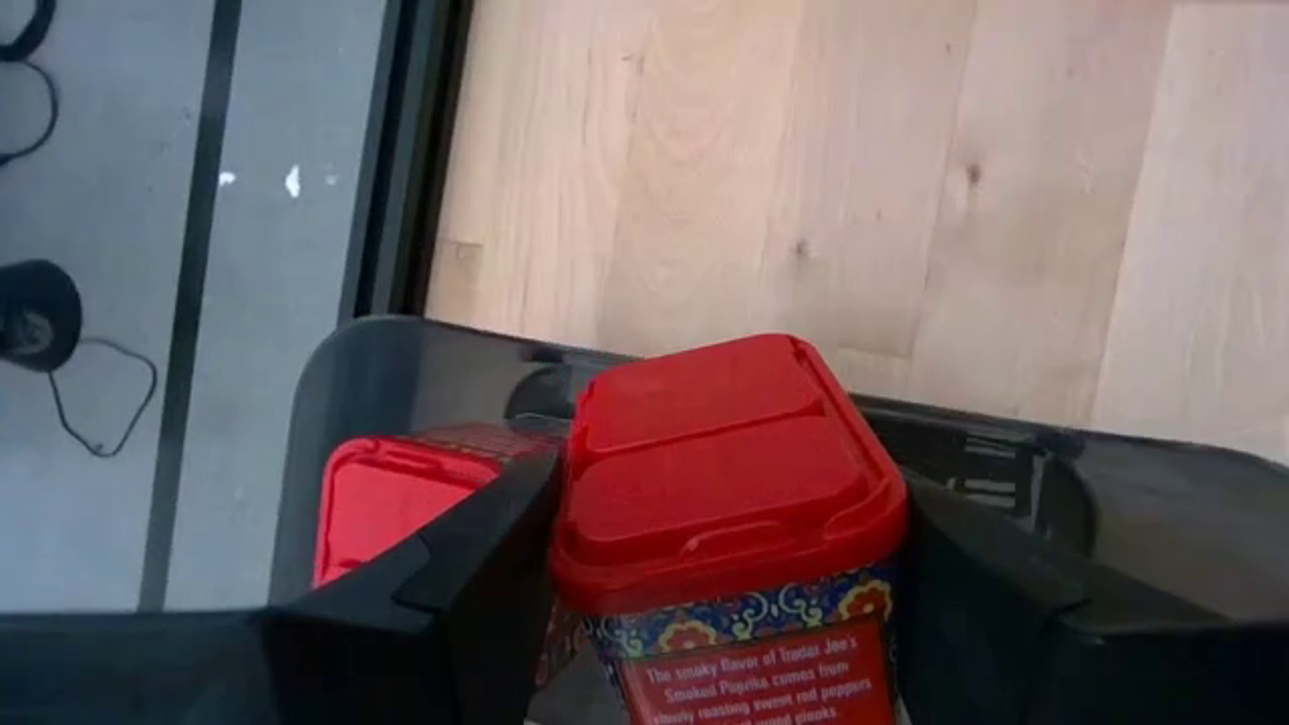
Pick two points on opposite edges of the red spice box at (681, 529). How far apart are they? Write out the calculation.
Physical size ≈ 4.4 cm
Endpoints: (554, 529), (907, 529)
Size in pixels = 907 - 554 = 353 px
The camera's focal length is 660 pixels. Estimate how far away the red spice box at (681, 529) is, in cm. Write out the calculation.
Depth = focal length · physical size / size in pixels = 660 · 4.4 / 353 = 8.2 cm
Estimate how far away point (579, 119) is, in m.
0.207
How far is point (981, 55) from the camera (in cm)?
17.5
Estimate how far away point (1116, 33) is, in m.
0.167
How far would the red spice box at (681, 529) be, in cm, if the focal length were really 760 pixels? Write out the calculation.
Depth = focal length · physical size / size in pixels = 760 · 4.4 / 353 = 9.5 cm
